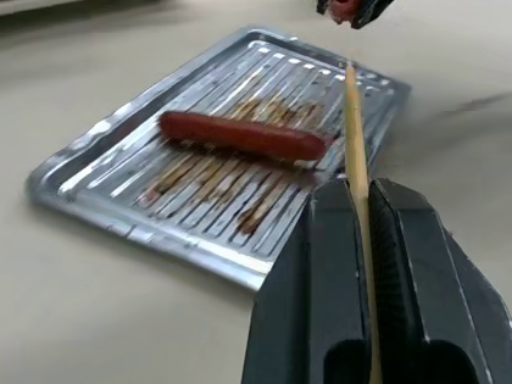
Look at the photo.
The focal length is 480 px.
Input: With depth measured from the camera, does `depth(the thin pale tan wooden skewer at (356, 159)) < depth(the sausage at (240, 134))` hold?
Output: Yes
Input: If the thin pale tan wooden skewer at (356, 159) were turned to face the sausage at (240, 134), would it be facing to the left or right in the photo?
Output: Left
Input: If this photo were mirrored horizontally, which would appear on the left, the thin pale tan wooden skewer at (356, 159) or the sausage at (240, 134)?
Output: The thin pale tan wooden skewer
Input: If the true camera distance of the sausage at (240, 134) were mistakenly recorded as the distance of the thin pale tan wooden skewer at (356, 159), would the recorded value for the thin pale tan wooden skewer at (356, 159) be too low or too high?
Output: Too high
